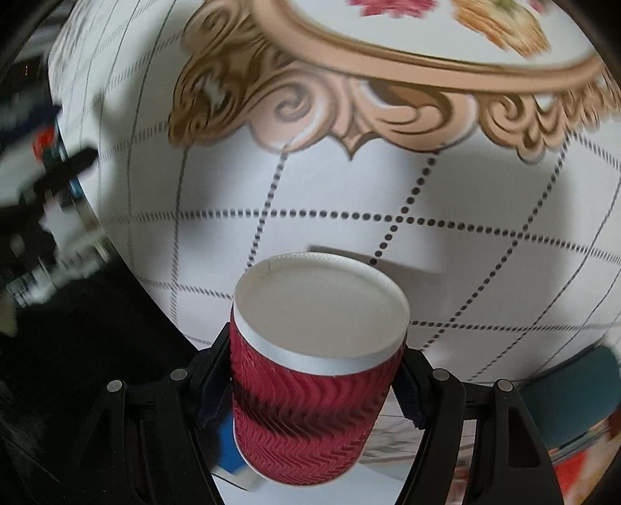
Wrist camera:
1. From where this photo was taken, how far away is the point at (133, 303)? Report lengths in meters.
approx. 0.227 m
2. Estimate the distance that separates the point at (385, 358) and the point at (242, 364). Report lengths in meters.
approx. 0.052 m
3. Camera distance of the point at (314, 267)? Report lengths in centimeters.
approx. 11.0 cm
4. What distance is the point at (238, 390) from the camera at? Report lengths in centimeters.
approx. 8.8 cm
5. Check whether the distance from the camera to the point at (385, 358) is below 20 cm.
yes
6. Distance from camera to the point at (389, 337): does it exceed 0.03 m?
yes
